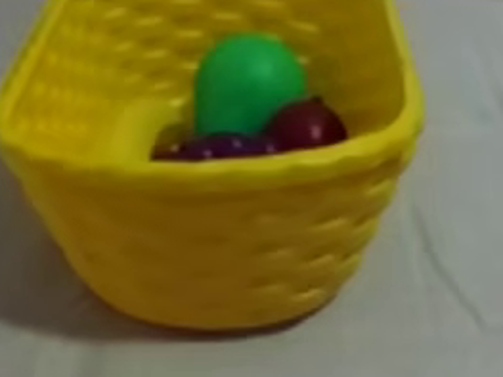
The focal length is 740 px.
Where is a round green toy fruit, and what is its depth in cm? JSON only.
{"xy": [249, 81], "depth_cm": 41.1}
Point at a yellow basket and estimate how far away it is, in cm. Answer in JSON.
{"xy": [213, 245], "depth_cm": 29.2}
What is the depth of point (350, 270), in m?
0.34
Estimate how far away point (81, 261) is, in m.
0.32
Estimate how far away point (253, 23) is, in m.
0.45
